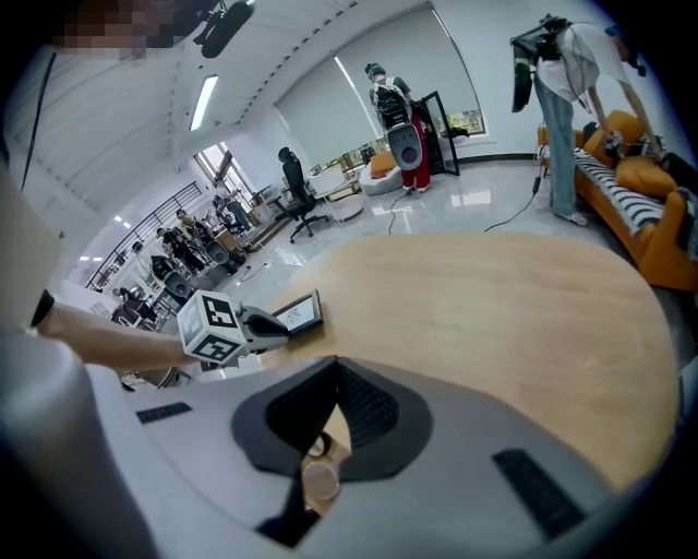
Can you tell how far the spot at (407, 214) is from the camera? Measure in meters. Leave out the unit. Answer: 1.44
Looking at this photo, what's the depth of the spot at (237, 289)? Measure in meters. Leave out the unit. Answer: 2.13
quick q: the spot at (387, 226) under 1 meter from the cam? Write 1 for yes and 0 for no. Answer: 0
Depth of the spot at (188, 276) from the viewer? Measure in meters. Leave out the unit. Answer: 2.88
